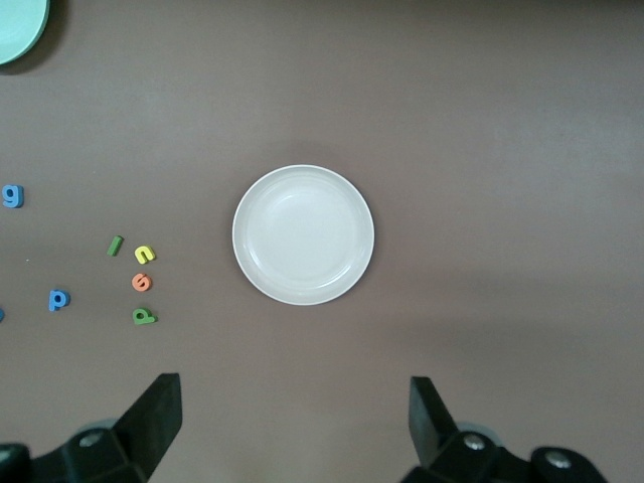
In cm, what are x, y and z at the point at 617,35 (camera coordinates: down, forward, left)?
(-27.7, 51.7, -39.1)

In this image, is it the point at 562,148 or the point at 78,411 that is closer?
the point at 562,148

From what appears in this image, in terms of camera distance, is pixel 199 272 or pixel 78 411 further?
pixel 78 411

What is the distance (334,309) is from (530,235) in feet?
0.998

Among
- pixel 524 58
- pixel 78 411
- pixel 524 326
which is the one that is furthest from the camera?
pixel 78 411

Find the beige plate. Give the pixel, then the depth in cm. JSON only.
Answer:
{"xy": [304, 234], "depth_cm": 56.3}

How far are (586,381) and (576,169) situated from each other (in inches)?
12.68

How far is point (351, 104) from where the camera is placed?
0.538m

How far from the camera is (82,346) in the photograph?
1.986 ft

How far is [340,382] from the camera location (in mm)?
601

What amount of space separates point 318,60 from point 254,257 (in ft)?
0.944

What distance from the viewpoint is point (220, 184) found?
560 mm

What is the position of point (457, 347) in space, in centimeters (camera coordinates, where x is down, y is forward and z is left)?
(15.8, 58.6, -20.0)

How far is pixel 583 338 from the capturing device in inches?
22.81

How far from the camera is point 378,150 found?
0.547 meters

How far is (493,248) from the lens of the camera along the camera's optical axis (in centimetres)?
56.3

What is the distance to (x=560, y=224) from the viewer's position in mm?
556

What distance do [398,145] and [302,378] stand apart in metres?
0.378
